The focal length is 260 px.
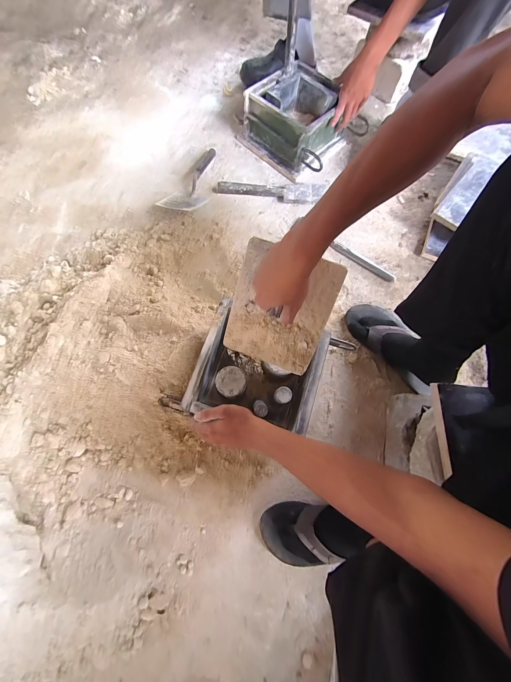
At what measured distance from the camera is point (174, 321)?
0.598 meters

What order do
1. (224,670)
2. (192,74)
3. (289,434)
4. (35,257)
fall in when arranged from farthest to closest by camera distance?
(192,74) > (35,257) > (224,670) > (289,434)

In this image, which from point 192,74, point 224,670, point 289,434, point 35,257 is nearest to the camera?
point 289,434

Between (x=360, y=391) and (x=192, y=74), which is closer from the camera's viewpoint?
(x=360, y=391)

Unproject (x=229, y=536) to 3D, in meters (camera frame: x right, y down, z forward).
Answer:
(-0.052, 0.397, 0.537)

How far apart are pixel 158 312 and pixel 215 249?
0.843ft

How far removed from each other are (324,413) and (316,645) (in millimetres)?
422

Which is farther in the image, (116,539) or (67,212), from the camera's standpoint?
(67,212)

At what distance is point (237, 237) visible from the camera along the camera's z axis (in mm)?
739

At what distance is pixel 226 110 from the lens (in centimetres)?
87.4

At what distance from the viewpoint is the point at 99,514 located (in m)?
0.544

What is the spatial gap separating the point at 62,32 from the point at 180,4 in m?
0.464

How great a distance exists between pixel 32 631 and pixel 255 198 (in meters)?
1.050

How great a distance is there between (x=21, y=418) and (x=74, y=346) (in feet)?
0.616

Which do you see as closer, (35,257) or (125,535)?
(125,535)

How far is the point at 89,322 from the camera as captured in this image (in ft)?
1.960

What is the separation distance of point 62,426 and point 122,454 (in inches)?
5.45

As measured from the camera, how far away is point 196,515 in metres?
0.550

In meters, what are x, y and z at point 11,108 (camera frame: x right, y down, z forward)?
(-0.789, -0.753, 0.853)

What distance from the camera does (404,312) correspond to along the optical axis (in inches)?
18.09

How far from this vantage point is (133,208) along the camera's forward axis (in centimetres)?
75.6

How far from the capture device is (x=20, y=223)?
0.747 metres

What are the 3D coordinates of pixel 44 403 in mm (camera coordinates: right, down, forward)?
(-445, 132, 556)
